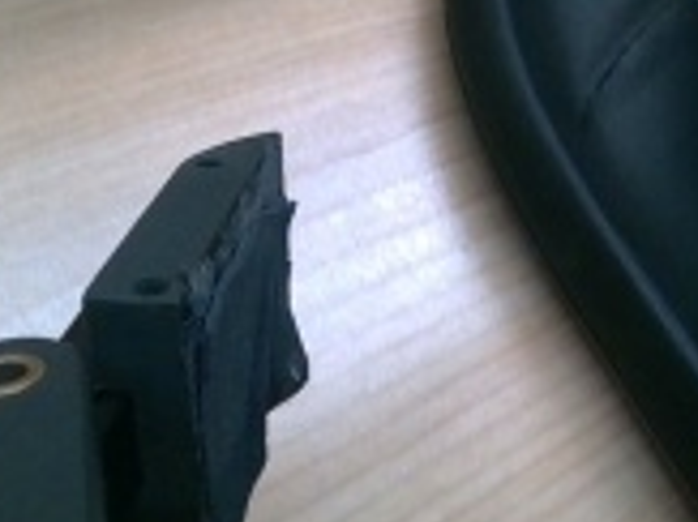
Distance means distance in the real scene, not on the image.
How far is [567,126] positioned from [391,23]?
0.155ft

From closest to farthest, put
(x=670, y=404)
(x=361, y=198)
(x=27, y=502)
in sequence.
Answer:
(x=27, y=502) < (x=670, y=404) < (x=361, y=198)

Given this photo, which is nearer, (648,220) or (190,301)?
(190,301)

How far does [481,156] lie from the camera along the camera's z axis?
0.628ft

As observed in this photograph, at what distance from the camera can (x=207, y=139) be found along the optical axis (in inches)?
7.12

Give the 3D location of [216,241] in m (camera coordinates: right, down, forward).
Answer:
(-0.012, -0.002, 0.085)

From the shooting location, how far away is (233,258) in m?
0.086

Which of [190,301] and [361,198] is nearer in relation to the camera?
[190,301]

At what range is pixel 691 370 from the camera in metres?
0.158

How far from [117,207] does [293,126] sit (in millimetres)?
37

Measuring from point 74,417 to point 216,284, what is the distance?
1.8 cm

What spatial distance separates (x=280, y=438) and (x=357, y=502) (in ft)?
0.057

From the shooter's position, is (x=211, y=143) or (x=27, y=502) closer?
(x=27, y=502)

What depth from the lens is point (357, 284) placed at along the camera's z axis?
0.580ft

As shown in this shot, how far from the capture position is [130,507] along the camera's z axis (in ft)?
0.266

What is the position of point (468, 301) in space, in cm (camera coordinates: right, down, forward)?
(2.4, 0.8, 18.0)

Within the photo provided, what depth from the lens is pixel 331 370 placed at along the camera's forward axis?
0.559 feet

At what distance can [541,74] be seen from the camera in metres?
0.178

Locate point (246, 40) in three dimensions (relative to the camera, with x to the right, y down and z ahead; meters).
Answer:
(-0.021, -0.045, 0.190)

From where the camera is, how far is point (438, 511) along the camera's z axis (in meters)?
0.166

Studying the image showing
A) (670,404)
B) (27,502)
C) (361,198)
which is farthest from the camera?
(361,198)

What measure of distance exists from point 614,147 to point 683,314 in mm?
37
